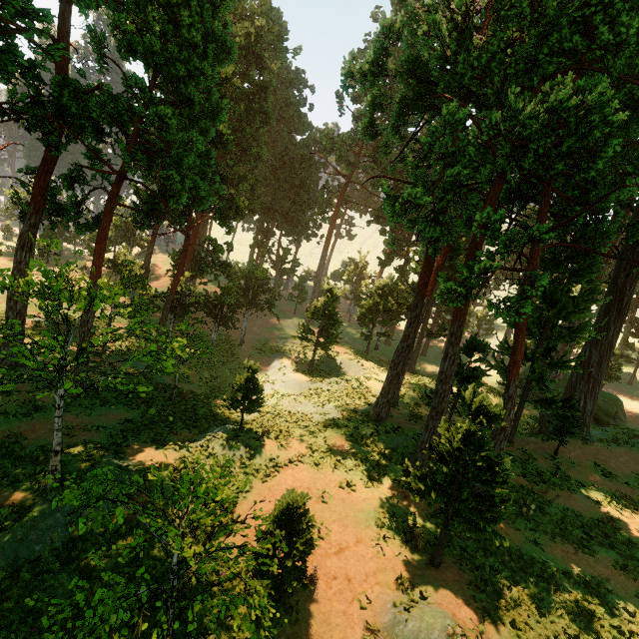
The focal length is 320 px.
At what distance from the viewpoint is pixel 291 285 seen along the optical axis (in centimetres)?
7125

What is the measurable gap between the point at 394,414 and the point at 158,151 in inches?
775

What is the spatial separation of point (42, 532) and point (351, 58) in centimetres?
2253

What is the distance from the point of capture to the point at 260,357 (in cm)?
3409

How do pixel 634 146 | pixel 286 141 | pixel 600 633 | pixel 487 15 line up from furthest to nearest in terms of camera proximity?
pixel 286 141
pixel 487 15
pixel 634 146
pixel 600 633

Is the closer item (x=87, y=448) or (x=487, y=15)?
(x=87, y=448)

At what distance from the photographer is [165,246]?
72688mm

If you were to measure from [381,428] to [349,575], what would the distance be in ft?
27.8

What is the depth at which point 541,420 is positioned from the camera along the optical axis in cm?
2341

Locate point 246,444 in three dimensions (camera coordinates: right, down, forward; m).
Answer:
(-3.36, 5.74, 14.64)

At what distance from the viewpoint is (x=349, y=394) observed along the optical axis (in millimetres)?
24500

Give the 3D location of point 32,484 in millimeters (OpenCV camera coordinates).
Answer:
(-9532, 5487, 10609)

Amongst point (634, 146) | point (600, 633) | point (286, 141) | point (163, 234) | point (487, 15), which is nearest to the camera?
point (600, 633)

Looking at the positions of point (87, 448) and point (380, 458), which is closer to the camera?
point (87, 448)

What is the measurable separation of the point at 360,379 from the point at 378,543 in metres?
16.0

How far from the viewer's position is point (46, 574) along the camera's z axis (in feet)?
28.1

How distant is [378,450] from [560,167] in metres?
14.4

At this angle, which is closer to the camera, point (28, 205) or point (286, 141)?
point (28, 205)

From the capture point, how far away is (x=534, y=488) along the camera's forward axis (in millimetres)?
16062

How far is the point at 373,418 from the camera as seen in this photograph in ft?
60.1

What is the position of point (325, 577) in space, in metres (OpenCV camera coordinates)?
(0.20, 8.02, 9.92)

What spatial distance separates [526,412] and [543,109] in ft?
79.9

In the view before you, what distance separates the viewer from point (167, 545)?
6.54m
